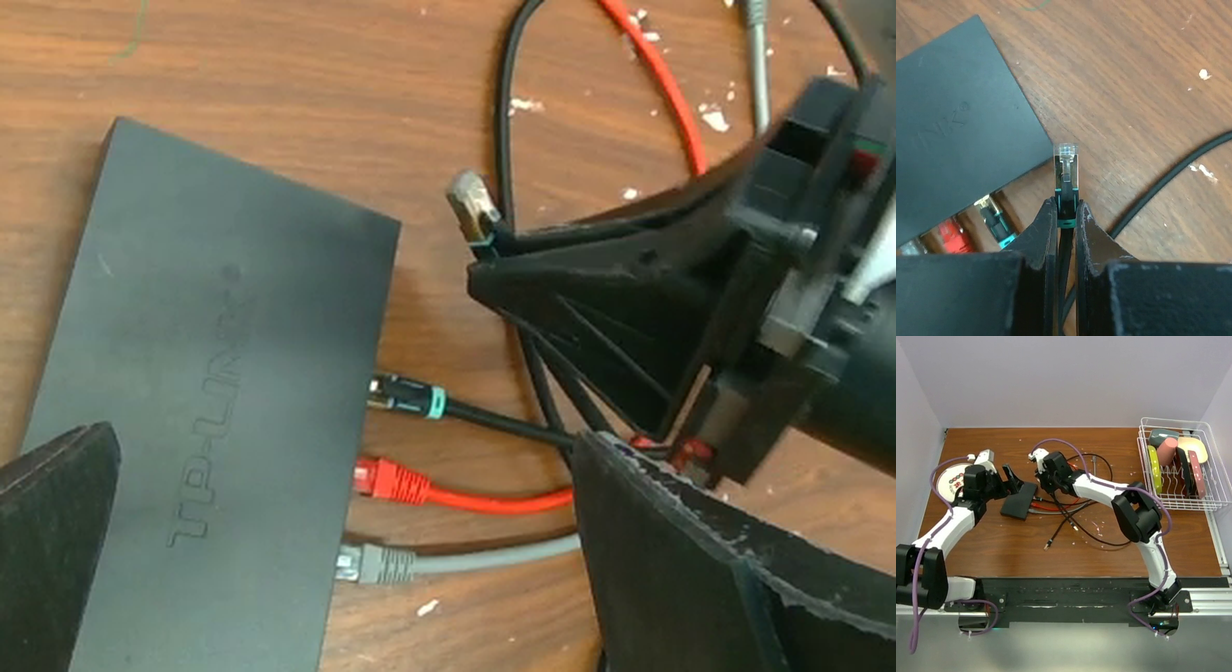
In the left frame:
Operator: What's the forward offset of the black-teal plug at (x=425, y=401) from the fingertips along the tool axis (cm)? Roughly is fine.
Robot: 9
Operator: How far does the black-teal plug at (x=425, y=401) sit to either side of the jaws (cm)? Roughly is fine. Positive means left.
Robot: -2
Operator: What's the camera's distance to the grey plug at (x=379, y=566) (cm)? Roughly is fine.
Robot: 27
